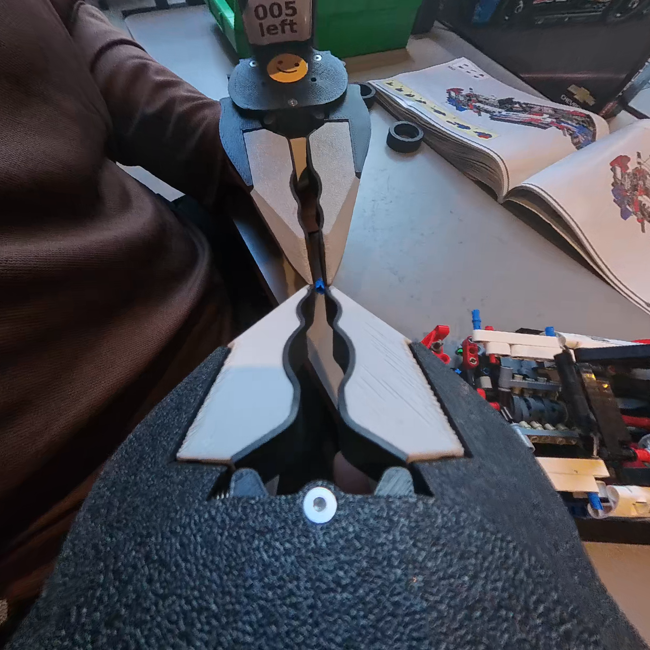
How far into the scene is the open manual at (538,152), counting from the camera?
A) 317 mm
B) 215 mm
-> A
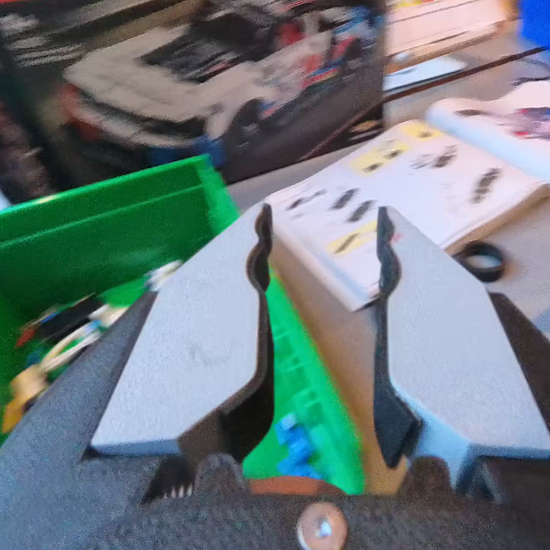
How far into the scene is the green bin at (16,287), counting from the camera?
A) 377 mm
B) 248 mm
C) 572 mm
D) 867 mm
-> A
